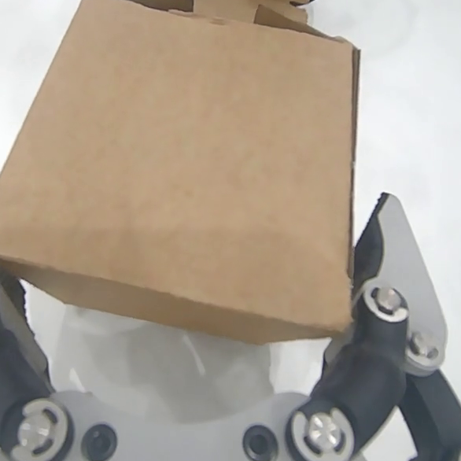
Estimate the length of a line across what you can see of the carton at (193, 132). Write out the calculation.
Real size ≈ 7.9 cm
Edges: (34, 99), (352, 166)
Size in the image = sqrt((352 - 34)^2 + (166 - 99)^2) = 325 px
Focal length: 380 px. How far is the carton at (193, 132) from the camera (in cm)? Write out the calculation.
Depth = focal length * real size / size in the image = 380 * 7.9 / 325 = 9.2 cm
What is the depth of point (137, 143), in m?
0.087
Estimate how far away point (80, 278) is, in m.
0.078
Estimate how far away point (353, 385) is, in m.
0.067
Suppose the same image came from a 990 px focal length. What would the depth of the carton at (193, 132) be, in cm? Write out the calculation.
Depth = focal length * real size / size in the image = 990 * 7.9 / 325 = 24.1 cm
